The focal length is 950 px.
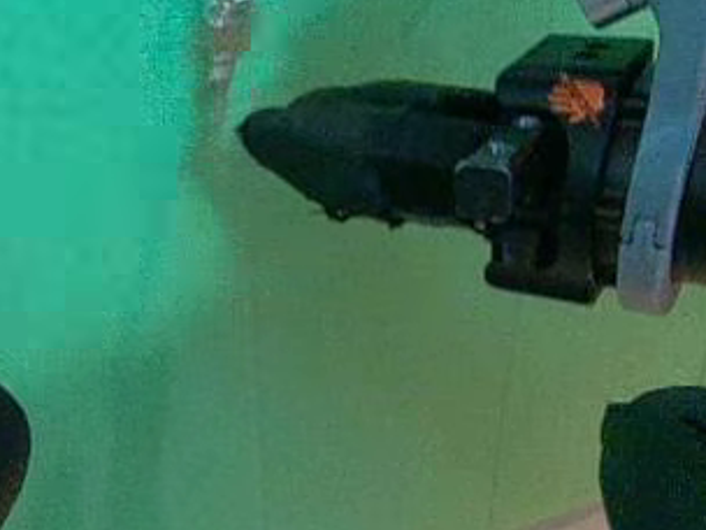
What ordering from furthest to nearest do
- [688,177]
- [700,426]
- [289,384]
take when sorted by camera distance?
[289,384] → [688,177] → [700,426]

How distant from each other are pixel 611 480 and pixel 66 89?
8.79 inches

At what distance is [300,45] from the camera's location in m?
0.311

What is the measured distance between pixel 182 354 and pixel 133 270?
40 mm

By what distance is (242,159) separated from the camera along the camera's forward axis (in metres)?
0.317

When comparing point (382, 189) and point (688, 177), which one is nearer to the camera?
point (688, 177)

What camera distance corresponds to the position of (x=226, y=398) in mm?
354

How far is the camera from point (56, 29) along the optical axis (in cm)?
27.2

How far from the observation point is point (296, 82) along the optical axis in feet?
1.037

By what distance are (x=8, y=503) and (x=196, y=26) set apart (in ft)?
0.728

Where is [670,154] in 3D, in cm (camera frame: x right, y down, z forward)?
(7.0, -2.4, 22.8)

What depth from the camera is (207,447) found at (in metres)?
0.359

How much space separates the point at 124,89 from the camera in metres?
0.289

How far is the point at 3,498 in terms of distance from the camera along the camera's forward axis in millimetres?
91

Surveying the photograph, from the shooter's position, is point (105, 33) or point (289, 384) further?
point (289, 384)

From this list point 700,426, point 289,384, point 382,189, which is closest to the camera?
point 700,426

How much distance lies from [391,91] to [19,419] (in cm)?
20.4

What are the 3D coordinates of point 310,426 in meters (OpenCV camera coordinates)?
(-0.017, 0.065, 0.381)

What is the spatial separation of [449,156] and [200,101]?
0.298 ft

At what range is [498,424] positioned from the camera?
43.5 centimetres

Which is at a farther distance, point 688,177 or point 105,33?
point 105,33

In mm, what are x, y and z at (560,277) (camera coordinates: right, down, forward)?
(54, 4, 259)

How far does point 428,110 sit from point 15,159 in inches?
4.83
